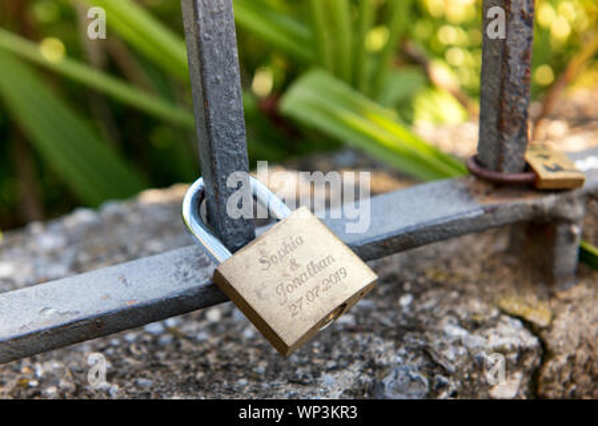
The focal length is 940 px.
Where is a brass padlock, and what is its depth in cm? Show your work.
Pixel: (284, 270)
Edges: (183, 208), (348, 309)
Span in the image = √((348 − 183)² + (309 − 208)²) = 193 px
Physical span ≈ 6.2 cm
Distance = focal length × physical span / span in the image = 940 × 6.2 / 193 = 30.2 cm
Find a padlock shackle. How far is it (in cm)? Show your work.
Pixel: (203, 229)
Edges: (187, 226), (279, 199)
Span in the image = √((279 − 187)² + (226 − 199)²) = 96 px
Physical span ≈ 3.2 cm
Distance = focal length × physical span / span in the image = 940 × 3.2 / 96 = 31.3 cm
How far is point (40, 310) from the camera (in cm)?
31.7
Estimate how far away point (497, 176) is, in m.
0.362
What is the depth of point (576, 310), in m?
0.385
